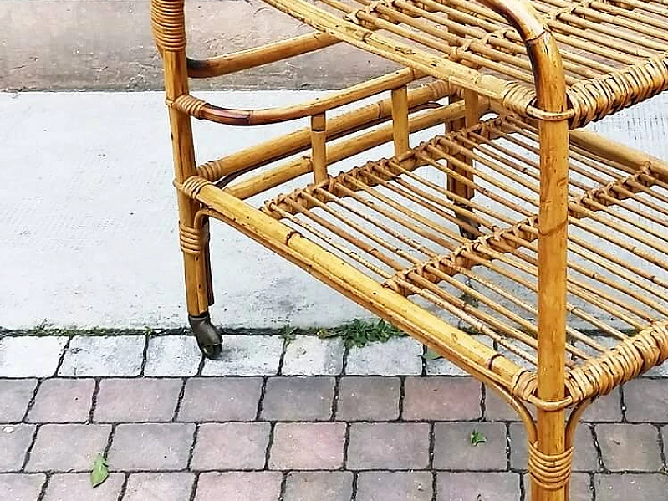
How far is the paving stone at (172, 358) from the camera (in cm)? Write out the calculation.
Endpoints: (146, 358), (202, 358)
Real span ≈ 10.3 cm
Span in the image = 202 - 146 = 56 px
Focal length ≈ 1470 px
Depth = focal length * real span / span in the image = 1470 * 10.3 / 56 = 270.4 cm
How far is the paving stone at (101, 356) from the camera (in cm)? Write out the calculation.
Endpoints: (63, 358), (143, 357)
Real span ≈ 14.7 cm
Span in the image = sqrt((143 - 63)^2 + (358 - 357)^2) = 80 px
Depth = focal length * real span / span in the image = 1470 * 14.7 / 80 = 270.1 cm
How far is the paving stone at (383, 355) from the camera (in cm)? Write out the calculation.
Endpoints: (346, 357), (421, 357)
Real span ≈ 13.8 cm
Span in the image = 421 - 346 = 75 px
Depth = focal length * real span / span in the image = 1470 * 13.8 / 75 = 270.5 cm
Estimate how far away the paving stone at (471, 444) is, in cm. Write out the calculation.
Endpoints: (433, 443), (510, 443)
Real span ≈ 12.9 cm
Span in the image = 510 - 433 = 77 px
Depth = focal length * real span / span in the image = 1470 * 12.9 / 77 = 246.3 cm
